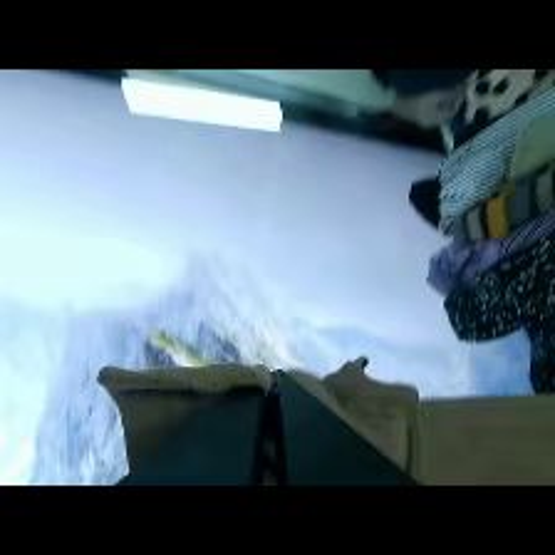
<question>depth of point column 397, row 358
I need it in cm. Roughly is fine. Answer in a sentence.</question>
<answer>Relative to the camera, point column 397, row 358 sits at a depth of 96 cm.</answer>
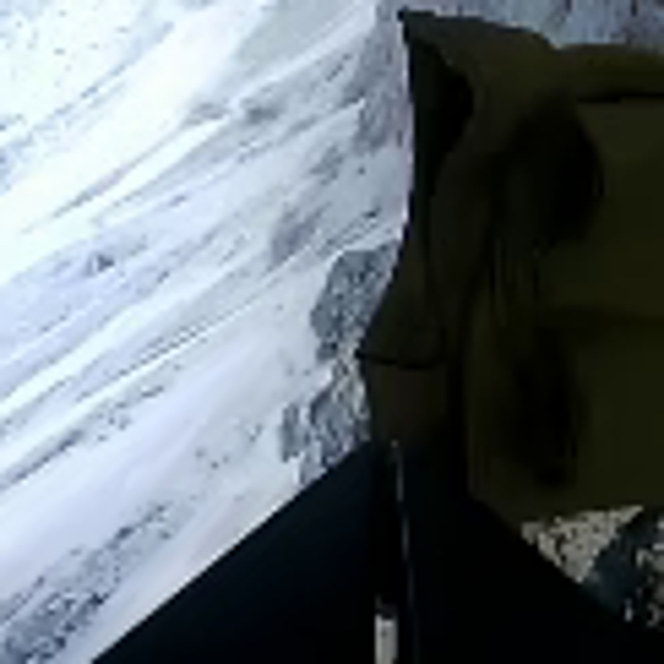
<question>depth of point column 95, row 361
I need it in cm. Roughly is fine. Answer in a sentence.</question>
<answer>Relative to the camera, point column 95, row 361 sits at a depth of 46 cm.</answer>
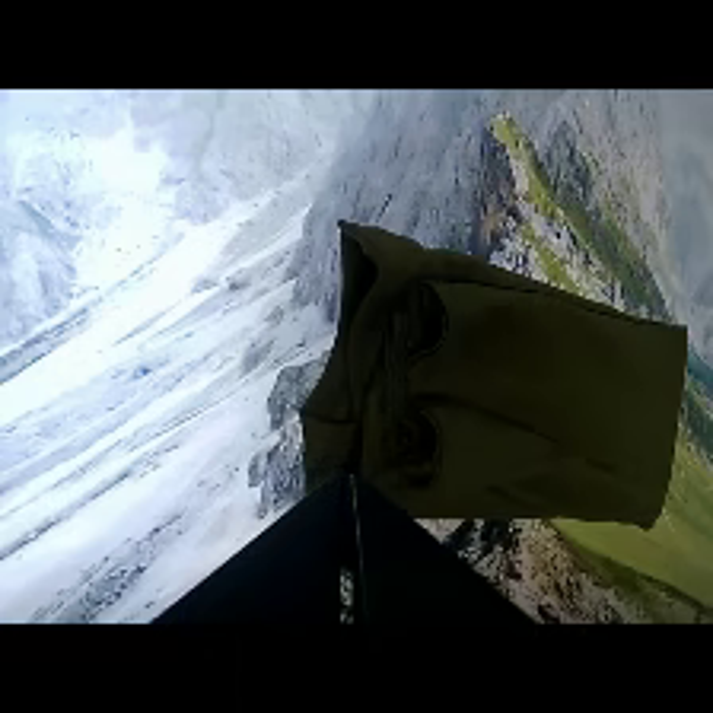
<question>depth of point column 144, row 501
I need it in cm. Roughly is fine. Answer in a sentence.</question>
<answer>Relative to the camera, point column 144, row 501 sits at a depth of 47 cm.</answer>
